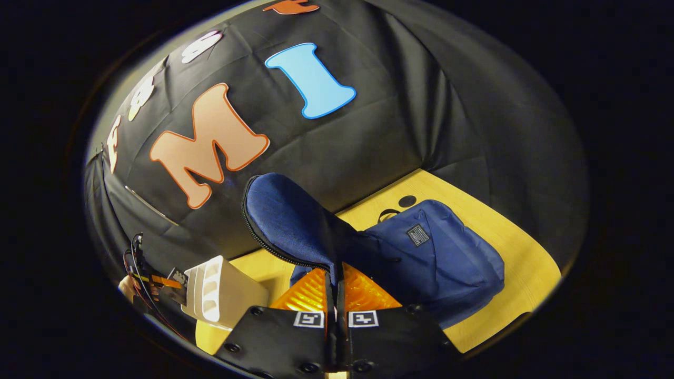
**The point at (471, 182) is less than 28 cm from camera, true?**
No

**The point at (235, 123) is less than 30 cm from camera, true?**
No

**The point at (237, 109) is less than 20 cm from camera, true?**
No

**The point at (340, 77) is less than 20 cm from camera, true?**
No

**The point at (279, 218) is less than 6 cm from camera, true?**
No

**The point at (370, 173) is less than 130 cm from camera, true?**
Yes

